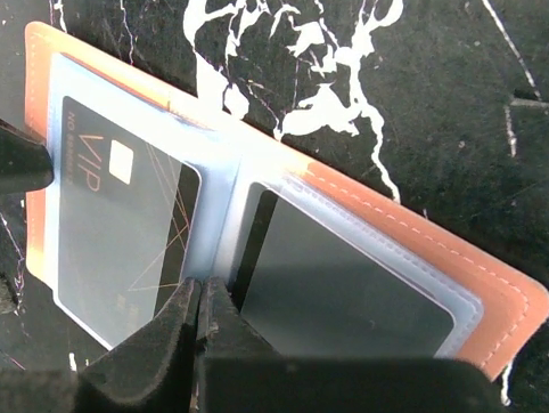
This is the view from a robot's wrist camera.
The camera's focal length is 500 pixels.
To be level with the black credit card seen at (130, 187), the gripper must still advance 18 millimetres.
